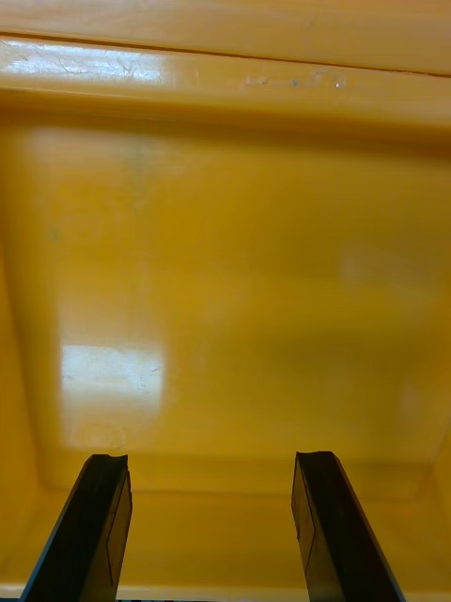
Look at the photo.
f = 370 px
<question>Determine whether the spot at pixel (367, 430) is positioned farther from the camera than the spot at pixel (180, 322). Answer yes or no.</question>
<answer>yes</answer>
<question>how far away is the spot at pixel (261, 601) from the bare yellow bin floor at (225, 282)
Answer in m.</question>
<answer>0.214 m</answer>
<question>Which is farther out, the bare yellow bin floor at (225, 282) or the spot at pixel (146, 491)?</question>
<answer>the spot at pixel (146, 491)</answer>
